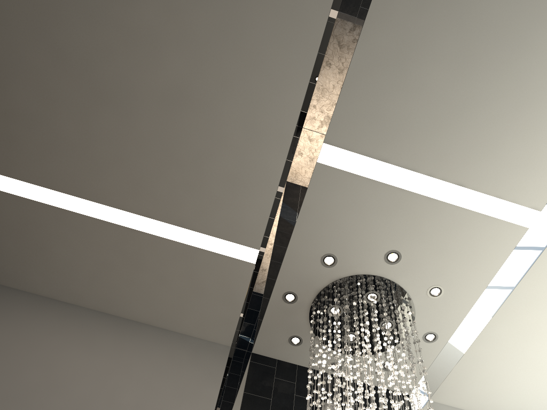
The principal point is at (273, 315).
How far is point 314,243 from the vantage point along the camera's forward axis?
17.0 feet

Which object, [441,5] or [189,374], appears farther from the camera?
[189,374]

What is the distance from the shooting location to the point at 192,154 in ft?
15.4

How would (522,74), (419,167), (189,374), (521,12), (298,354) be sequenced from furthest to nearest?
(298,354) → (189,374) → (419,167) → (522,74) → (521,12)

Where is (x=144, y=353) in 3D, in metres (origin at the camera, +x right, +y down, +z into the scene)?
(-1.64, 0.48, 5.84)

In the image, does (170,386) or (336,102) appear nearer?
(336,102)

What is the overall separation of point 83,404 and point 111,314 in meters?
1.51

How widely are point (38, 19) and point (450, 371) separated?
5.99 meters

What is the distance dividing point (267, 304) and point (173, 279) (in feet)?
3.96

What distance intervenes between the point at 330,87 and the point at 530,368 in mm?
4373

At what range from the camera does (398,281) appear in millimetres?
5395

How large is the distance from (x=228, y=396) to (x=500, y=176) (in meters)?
3.83

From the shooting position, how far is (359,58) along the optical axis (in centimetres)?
401

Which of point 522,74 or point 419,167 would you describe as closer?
point 522,74

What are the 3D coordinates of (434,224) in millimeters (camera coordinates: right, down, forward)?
(1713, -970, 4900)

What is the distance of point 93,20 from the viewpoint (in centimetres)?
403

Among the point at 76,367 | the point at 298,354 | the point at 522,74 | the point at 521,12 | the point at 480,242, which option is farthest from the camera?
the point at 298,354

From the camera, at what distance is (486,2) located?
3669mm

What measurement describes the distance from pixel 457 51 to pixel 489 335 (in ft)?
10.8

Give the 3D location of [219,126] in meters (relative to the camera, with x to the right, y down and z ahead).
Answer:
(-0.53, -1.85, 4.49)

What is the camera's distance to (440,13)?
3.74 meters

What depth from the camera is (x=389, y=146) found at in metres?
4.44

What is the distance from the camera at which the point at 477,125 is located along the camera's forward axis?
4245mm
